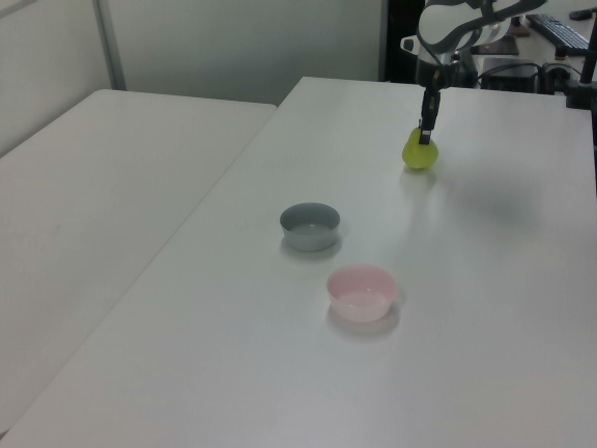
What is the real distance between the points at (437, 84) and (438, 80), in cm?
0.9
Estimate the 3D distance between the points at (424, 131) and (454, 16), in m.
0.311
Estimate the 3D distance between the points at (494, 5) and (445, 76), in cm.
26.5
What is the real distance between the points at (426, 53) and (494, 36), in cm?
14.3
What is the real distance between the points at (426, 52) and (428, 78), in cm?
5.4
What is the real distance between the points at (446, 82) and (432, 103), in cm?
4.8
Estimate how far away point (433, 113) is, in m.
1.301
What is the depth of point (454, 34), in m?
1.101
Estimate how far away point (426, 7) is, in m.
1.132
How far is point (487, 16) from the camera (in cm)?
104.1
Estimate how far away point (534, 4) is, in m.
0.981
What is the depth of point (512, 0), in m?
1.000
